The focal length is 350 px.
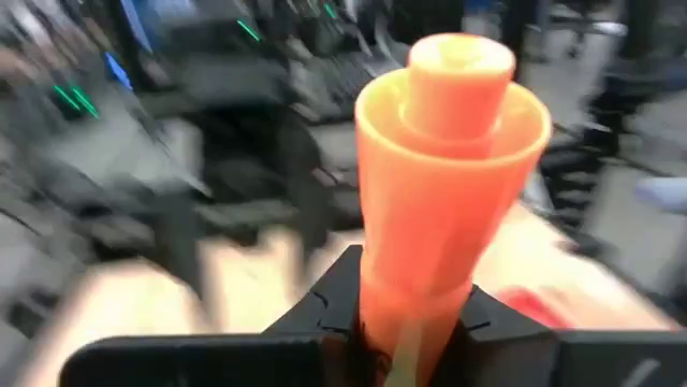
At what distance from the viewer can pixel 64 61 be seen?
3.877 meters

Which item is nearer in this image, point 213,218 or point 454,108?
point 454,108

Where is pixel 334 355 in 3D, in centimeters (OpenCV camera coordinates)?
(-0.1, 1.9, 4.1)

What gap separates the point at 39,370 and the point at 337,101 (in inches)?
28.80

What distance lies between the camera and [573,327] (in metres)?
0.378

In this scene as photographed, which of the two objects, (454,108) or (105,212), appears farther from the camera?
(105,212)

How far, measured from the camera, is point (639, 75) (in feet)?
1.896

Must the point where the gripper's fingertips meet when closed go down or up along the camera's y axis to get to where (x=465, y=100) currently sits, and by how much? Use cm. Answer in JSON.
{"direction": "up", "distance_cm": 3.1}

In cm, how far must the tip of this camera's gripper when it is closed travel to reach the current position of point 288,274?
40.8

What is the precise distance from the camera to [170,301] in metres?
0.475

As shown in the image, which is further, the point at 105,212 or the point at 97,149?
the point at 97,149

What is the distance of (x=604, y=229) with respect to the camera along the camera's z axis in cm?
163.1

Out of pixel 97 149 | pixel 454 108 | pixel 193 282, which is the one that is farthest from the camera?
pixel 97 149

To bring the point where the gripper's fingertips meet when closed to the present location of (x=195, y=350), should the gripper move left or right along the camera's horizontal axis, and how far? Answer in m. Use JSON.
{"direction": "left", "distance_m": 0.026}

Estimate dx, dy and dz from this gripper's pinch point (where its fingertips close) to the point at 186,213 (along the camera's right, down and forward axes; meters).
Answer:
(-0.092, -0.011, 0.068)

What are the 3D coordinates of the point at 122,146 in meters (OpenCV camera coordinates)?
(-2.052, -0.461, 3.166)

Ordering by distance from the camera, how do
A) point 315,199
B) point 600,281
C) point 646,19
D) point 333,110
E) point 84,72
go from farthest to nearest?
point 84,72, point 333,110, point 646,19, point 600,281, point 315,199

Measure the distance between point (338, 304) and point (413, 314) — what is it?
1.5 centimetres

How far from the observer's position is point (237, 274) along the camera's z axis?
1.660 ft

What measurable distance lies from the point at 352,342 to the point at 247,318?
41.7cm

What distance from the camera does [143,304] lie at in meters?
0.473

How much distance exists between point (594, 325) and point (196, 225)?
1.380 ft

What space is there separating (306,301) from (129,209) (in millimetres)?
153

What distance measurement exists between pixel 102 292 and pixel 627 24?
0.930 meters

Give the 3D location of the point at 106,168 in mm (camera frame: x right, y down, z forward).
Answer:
(-1932, -231, 2778)

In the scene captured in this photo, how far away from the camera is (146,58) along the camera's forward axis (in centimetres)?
79.7

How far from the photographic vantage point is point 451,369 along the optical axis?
0.066 meters
